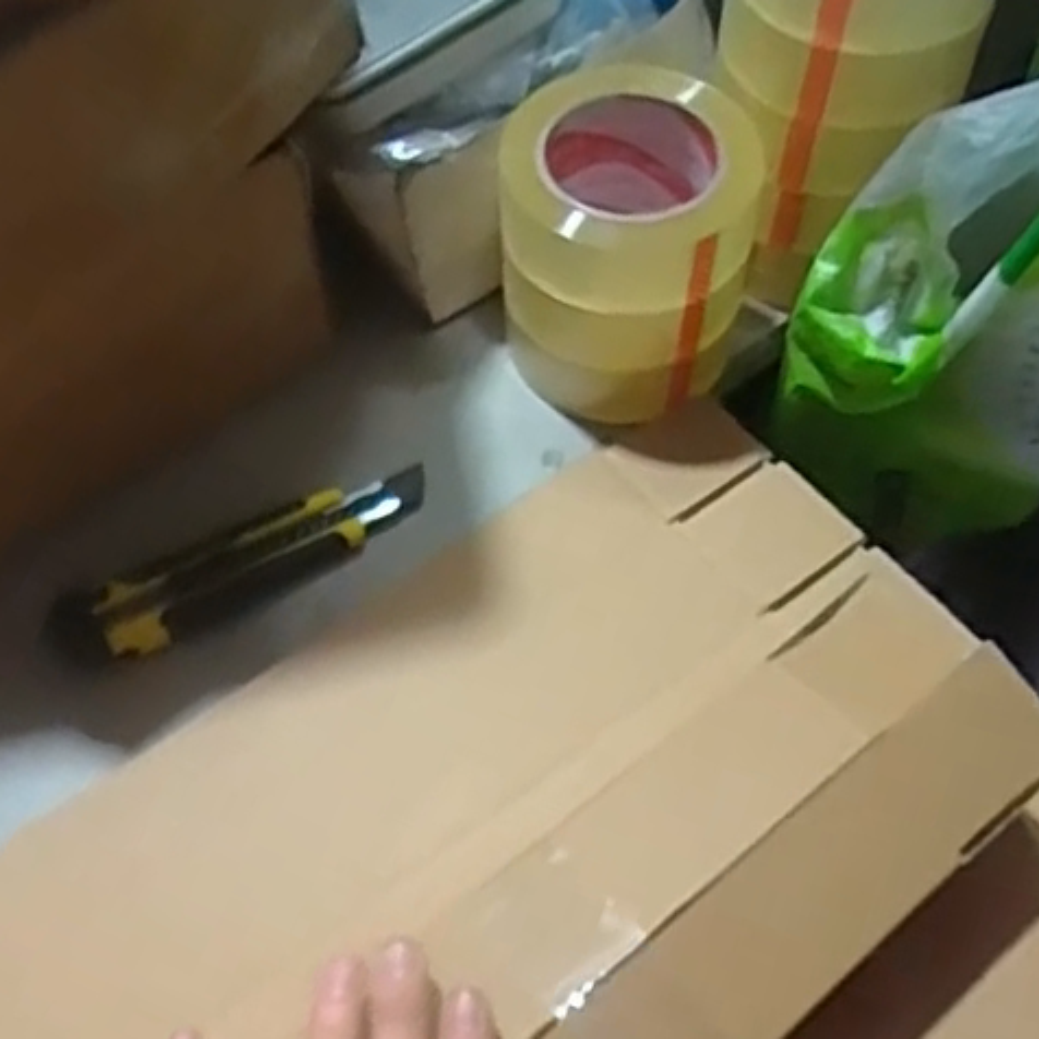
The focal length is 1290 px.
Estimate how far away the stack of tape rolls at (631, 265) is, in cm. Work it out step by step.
Edge pixels: (631, 63), (631, 425)
Actual size ≈ 16.6 cm
Apparent size = 425 - 63 = 362 px
Distance from the camera = focal length × actual size / apparent size = 1290 × 16.6 / 362 = 59.2 cm
